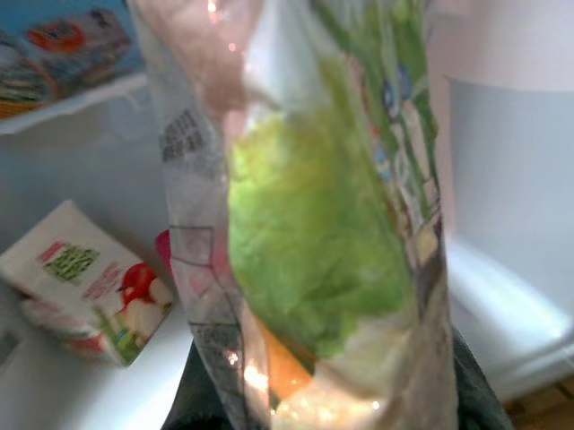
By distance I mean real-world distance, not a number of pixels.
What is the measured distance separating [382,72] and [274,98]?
0.022m

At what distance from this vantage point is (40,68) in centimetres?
22.5

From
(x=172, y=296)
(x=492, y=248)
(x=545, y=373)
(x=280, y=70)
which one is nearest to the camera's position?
(x=280, y=70)

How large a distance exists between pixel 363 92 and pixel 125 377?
27.7 centimetres

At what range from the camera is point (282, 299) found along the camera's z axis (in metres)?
0.058

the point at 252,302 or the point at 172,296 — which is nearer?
the point at 252,302

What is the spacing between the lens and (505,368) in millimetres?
204

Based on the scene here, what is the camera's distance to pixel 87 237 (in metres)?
0.275

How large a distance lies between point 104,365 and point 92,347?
0.022 m

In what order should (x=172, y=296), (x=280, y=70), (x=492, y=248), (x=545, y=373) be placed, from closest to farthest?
1. (x=280, y=70)
2. (x=545, y=373)
3. (x=492, y=248)
4. (x=172, y=296)

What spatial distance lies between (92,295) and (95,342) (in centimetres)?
3.3

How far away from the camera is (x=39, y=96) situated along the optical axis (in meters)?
0.221

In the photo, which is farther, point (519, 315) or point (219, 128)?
point (519, 315)

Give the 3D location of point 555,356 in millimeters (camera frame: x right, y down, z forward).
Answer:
(149, 81, 201)

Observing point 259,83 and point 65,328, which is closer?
point 259,83

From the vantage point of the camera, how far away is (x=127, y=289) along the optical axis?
281 mm

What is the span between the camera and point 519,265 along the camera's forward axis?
22.3cm

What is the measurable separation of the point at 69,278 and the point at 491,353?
279mm

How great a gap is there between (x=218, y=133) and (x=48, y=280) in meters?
0.248

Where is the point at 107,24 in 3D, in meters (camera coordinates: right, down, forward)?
(-0.128, -0.132, 0.258)

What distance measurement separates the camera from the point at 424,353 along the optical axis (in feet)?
0.203

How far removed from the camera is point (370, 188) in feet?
0.197

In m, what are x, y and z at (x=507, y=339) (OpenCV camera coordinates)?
(0.130, 0.076, 0.213)
